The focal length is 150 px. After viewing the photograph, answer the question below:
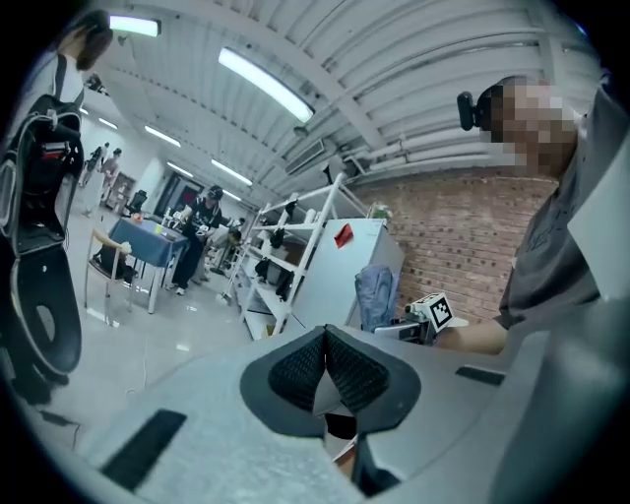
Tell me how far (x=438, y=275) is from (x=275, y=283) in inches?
83.29

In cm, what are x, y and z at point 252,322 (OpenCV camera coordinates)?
(-82.5, 88.3, 167.5)

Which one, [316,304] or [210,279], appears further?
[210,279]

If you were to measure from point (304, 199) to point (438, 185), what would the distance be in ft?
4.998

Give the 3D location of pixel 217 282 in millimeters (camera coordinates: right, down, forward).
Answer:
(-2177, 646, 2810)

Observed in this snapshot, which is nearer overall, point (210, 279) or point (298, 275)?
point (298, 275)

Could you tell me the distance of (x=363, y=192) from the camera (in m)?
2.020

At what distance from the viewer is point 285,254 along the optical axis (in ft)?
7.284

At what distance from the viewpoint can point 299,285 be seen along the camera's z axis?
4.037 feet

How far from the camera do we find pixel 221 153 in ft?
10.245

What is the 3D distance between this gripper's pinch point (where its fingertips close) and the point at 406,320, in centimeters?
28.4

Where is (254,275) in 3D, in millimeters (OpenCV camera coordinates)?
(-911, 330, 2010)

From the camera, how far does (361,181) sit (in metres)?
2.093

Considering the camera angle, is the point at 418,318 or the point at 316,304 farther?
the point at 316,304

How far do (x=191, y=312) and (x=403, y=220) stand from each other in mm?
2649

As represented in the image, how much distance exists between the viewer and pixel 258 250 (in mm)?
2338

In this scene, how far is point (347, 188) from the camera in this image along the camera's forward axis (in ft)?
7.634

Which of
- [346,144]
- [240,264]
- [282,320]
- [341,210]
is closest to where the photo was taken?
[282,320]

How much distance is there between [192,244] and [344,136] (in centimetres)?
260.3

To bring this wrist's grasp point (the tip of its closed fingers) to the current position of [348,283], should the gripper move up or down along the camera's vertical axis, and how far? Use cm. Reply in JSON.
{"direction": "down", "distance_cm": 13.6}

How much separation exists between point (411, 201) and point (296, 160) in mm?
1950

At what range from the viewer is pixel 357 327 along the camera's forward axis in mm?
898

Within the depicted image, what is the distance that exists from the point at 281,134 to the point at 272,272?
2.317 m

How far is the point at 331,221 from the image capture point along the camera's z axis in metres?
1.245

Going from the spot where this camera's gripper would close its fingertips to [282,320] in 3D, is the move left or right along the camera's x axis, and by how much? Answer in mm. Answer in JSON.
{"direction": "left", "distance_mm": 313}

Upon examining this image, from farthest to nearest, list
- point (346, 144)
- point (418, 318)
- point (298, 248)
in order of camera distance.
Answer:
point (298, 248), point (346, 144), point (418, 318)

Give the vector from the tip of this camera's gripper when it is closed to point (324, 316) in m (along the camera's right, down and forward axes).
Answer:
(0.030, 0.366, 0.810)
